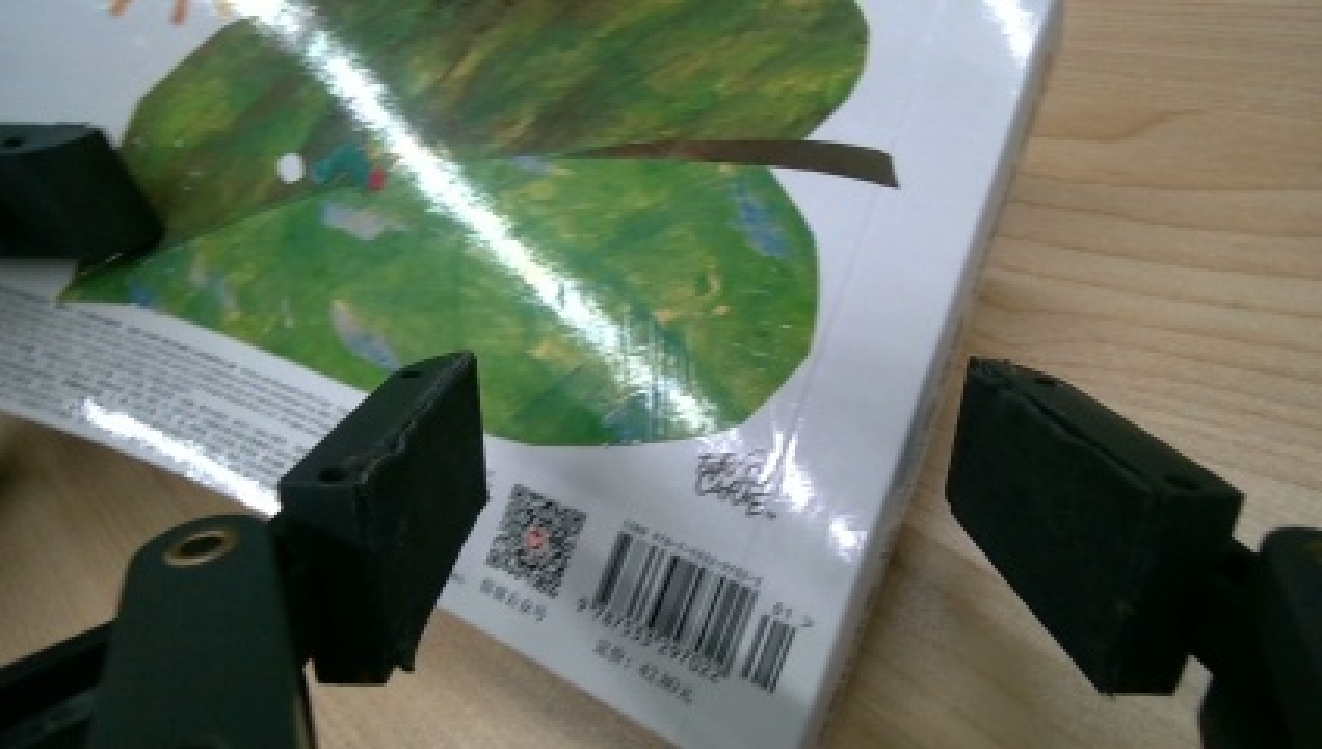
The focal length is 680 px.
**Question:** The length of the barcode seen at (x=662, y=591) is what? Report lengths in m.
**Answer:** Around 0.023 m

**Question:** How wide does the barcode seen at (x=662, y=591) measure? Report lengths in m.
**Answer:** Around 0.012 m

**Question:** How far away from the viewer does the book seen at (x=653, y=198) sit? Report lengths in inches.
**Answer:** Around 4.8 in

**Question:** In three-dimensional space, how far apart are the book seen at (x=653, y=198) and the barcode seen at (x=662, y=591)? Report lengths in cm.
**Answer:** Around 6.7 cm

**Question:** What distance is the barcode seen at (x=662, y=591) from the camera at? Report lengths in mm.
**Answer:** Around 105 mm

